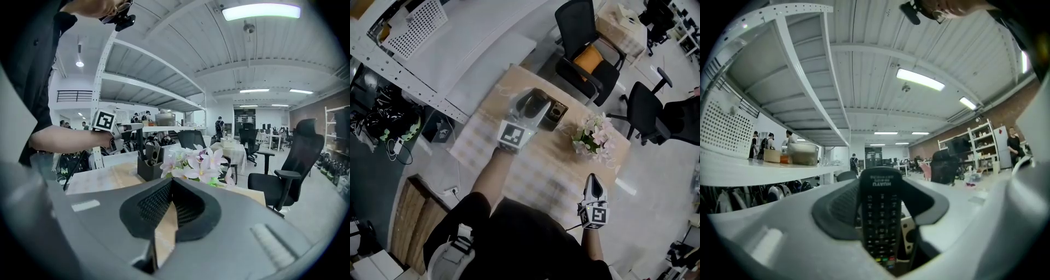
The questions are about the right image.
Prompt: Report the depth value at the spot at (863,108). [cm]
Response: 270.2 centimetres

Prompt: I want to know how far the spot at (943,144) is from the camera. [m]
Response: 4.117 metres

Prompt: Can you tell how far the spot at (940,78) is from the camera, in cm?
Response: 151.5 centimetres

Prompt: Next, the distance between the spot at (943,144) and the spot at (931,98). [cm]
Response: 316.6 centimetres

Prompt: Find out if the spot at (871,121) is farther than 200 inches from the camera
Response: no

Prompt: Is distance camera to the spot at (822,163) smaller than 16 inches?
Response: no

